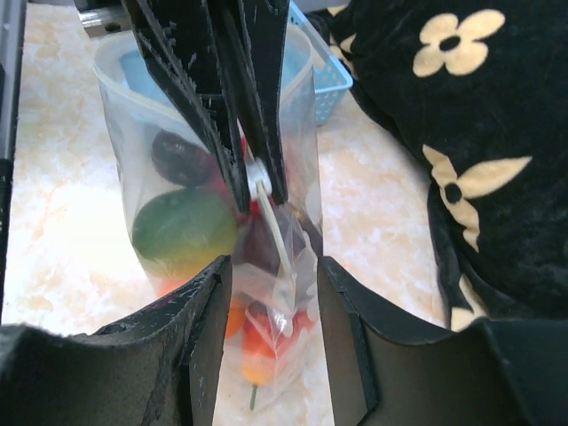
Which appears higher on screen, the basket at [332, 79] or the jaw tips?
the basket at [332, 79]
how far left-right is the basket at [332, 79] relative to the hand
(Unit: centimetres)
7.4 cm right
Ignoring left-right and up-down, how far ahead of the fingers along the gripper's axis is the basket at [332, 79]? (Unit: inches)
around 15.2 in
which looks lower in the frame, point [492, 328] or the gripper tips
point [492, 328]
